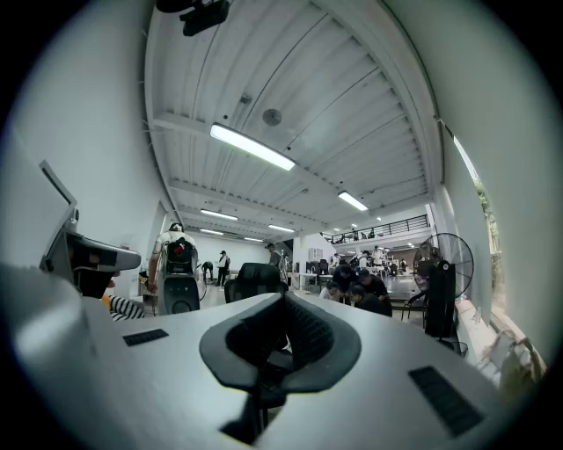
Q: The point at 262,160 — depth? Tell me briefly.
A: It's 232 cm away.
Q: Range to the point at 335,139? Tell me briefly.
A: Somewhere near 179 cm.
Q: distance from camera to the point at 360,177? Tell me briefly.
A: 263 cm, roughly.
